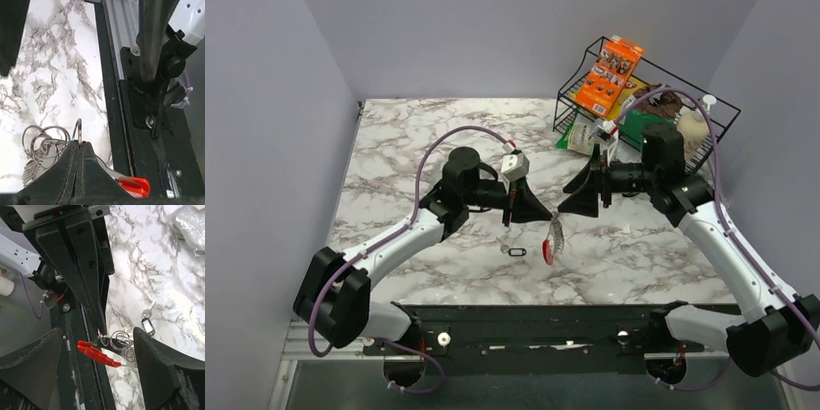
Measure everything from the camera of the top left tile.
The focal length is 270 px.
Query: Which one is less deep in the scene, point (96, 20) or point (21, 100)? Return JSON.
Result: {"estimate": "point (21, 100)"}
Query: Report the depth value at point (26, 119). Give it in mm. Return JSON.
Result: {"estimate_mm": 419}
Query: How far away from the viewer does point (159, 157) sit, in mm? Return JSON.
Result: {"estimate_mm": 460}
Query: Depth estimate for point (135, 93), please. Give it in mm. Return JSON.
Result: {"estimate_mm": 519}
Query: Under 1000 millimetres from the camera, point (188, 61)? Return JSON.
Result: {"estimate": true}
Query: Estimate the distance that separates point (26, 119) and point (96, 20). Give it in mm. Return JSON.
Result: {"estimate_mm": 323}
